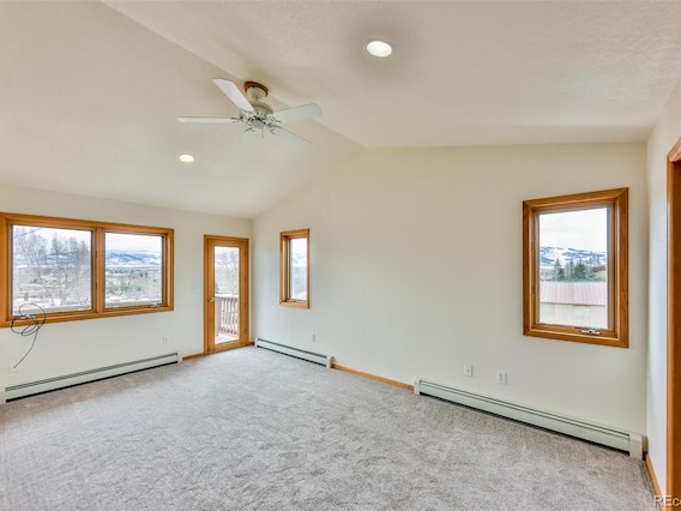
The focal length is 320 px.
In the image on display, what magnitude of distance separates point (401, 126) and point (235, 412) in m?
3.32

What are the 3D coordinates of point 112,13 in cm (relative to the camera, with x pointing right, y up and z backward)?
(-140, 148, -200)

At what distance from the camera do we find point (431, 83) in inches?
80.7

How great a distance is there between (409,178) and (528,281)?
176cm

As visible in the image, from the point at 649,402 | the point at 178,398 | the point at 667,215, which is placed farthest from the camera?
the point at 178,398

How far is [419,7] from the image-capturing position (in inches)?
55.5

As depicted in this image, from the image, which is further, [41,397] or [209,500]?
[41,397]

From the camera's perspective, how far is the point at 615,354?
104 inches

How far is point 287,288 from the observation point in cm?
568

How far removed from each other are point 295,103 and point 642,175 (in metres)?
2.92

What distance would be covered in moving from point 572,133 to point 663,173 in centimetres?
72

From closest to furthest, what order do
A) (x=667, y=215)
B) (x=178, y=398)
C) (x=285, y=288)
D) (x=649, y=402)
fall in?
1. (x=667, y=215)
2. (x=649, y=402)
3. (x=178, y=398)
4. (x=285, y=288)

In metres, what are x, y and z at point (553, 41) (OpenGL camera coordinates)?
(0.99, 0.99, -1.47)

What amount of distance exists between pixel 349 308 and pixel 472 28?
3643 millimetres

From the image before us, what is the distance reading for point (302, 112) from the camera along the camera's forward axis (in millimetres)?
2352

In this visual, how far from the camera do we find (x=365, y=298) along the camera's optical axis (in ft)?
14.4

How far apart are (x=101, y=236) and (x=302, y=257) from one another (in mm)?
2831

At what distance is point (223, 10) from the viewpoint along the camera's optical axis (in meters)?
1.74

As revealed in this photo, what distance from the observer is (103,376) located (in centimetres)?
435

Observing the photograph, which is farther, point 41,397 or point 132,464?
point 41,397

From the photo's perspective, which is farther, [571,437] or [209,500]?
[571,437]

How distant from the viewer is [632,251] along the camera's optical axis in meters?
2.56

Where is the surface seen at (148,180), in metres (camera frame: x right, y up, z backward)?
(-2.45, 0.96, -4.15)
